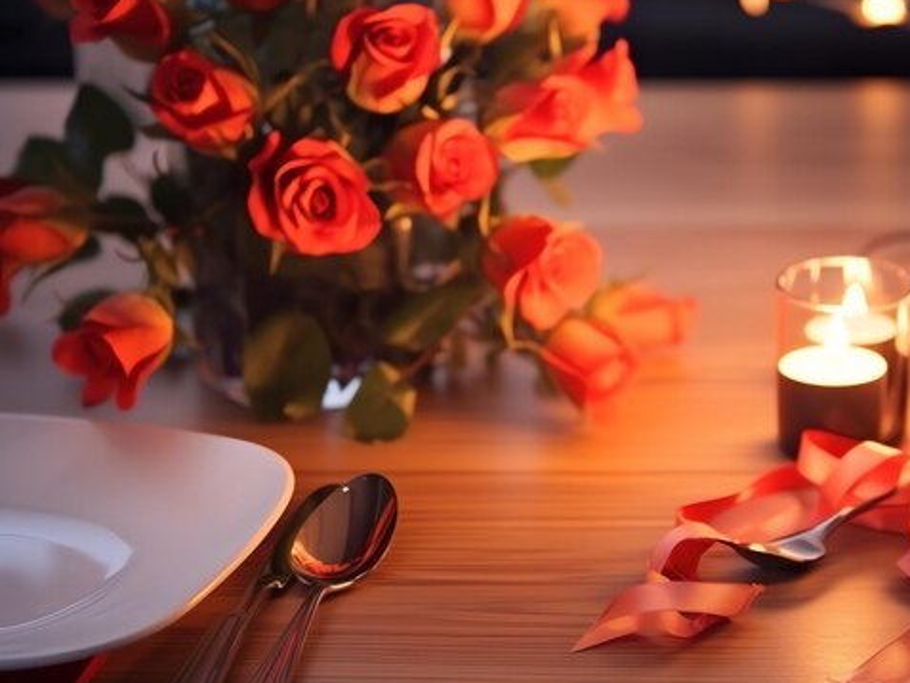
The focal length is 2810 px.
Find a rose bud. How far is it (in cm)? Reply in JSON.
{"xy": [567, 107], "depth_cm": 109.2}
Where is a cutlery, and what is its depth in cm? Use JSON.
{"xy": [804, 538], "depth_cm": 101.1}
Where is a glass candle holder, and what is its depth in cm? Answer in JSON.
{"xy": [844, 348], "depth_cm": 110.2}
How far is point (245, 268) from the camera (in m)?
1.11
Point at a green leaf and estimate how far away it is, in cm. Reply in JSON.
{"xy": [287, 367], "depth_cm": 110.9}
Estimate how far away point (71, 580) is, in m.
0.98
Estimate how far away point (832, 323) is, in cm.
110.2
